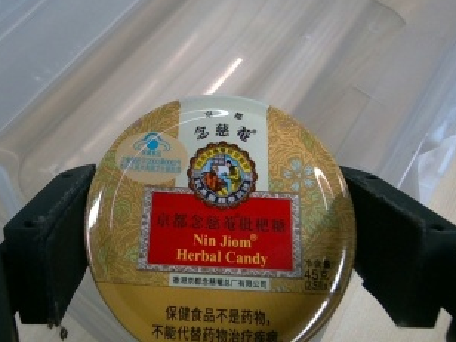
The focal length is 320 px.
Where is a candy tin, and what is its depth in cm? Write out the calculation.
Location: (221, 231)
Opposite edges: (86, 218), (353, 218)
Size in the image = 353 - 86 = 267 px
Real size: about 6.5 cm
Depth = focal length * real size / size in the image = 320 * 6.5 / 267 = 7.8 cm
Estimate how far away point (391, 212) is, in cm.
7.3
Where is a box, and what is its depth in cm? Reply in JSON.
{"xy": [18, 71], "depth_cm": 25.1}
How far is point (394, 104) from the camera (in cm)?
24.4
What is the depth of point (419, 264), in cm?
6.6
